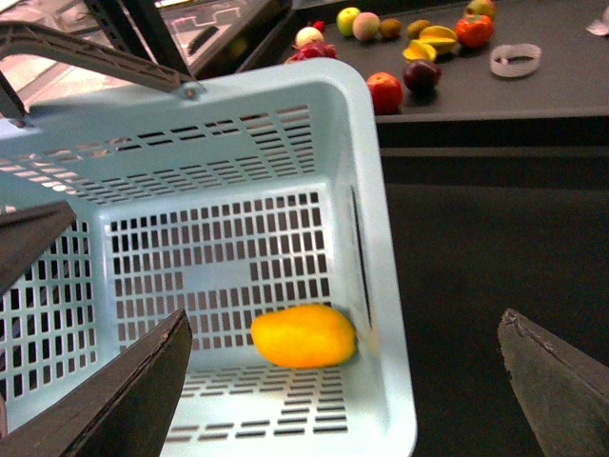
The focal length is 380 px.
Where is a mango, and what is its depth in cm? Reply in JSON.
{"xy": [303, 335], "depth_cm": 37.4}
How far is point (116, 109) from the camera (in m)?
0.27
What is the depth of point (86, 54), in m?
0.23
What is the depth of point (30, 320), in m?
0.37
